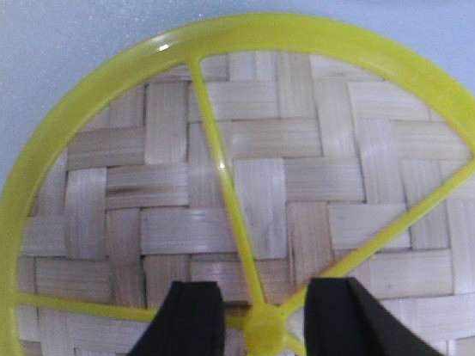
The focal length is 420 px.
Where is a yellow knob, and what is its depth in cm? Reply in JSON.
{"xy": [264, 330], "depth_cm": 13.6}
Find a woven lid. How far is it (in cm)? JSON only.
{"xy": [269, 184], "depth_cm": 14.7}
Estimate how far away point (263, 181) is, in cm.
14.7
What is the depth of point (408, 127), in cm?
15.5
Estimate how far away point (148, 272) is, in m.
0.15
